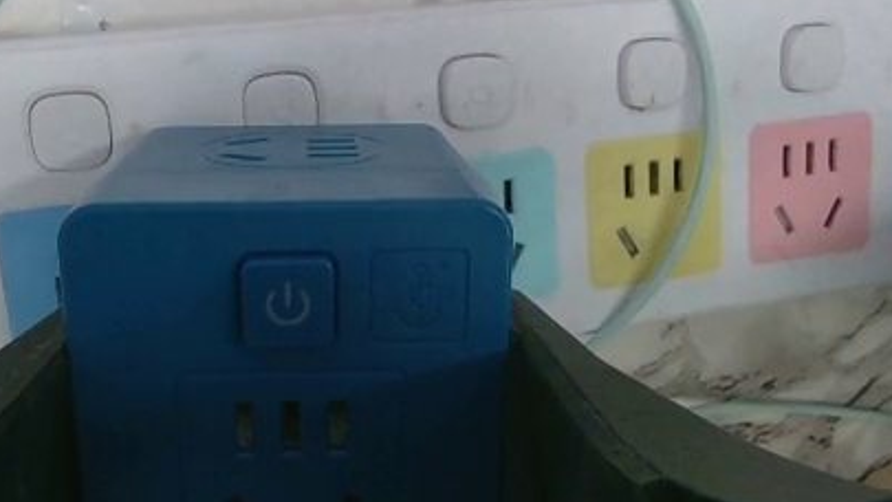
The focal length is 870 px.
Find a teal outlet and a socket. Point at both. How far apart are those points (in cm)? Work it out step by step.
Teal outlet: at (520, 177), depth ≈ 19.5 cm
Socket: at (809, 166), depth ≈ 20.6 cm
Gap in the image plane ≈ 7.2 cm
Depth gap = 20.6 - 19.5 = 1.1 cm
Total distance = sqrt(gap in the image plane^2 + depth gap^2) = sqrt(7.2^2 + 1.1^2) = 7.3 cm
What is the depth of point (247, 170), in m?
0.133
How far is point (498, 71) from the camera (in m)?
0.193
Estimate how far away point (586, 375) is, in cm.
10.4
